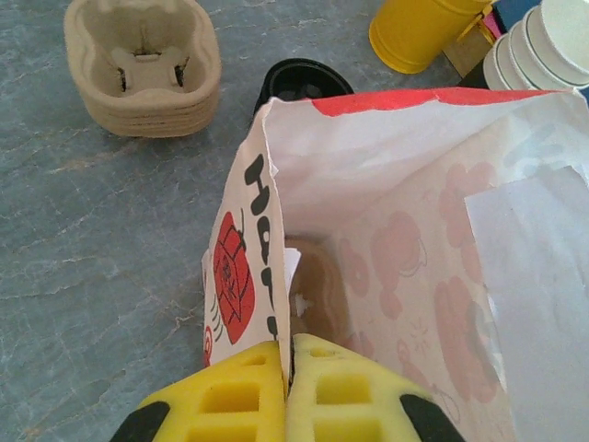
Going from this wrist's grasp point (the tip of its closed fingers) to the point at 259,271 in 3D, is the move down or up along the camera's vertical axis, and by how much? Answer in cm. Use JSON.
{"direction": "up", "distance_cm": 2.1}

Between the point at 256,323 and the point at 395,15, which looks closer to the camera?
the point at 256,323

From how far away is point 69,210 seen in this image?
0.30 metres

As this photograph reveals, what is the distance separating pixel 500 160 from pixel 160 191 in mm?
274

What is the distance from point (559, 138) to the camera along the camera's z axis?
5.11 inches

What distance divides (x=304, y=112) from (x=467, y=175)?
3.76 inches

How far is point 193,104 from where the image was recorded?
0.27 meters

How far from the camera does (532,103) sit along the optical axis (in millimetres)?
128

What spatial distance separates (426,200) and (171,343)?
234 millimetres

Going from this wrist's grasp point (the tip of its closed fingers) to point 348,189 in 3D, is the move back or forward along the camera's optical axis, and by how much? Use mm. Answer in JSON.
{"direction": "forward", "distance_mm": 90}

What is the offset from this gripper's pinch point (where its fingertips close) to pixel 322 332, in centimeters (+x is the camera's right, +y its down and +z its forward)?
(2.4, 5.0, 18.3)

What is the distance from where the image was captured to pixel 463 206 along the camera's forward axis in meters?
0.17

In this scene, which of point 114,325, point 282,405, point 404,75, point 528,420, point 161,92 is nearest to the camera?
point 282,405

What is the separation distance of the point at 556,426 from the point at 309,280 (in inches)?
6.75

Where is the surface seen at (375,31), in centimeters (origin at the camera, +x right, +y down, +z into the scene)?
(10.5, -23.4, 44.3)

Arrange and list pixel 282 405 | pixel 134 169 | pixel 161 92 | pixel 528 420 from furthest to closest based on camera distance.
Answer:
pixel 134 169 → pixel 161 92 → pixel 528 420 → pixel 282 405

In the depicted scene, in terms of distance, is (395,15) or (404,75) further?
(404,75)

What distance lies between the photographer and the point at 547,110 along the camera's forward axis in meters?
0.13

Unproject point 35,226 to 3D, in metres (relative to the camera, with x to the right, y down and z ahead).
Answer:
(-0.208, 0.004, 0.293)

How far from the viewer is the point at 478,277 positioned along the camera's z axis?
0.534 ft

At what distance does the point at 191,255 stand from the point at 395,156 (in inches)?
8.78

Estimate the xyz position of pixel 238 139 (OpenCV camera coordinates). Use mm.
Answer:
(-52, -83, 365)

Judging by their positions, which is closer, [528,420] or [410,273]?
[528,420]

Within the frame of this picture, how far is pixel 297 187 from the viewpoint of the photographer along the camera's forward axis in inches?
6.63

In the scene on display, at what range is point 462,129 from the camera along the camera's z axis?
0.459 feet

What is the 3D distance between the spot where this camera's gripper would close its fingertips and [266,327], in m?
0.01

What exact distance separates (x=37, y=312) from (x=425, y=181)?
0.970 feet
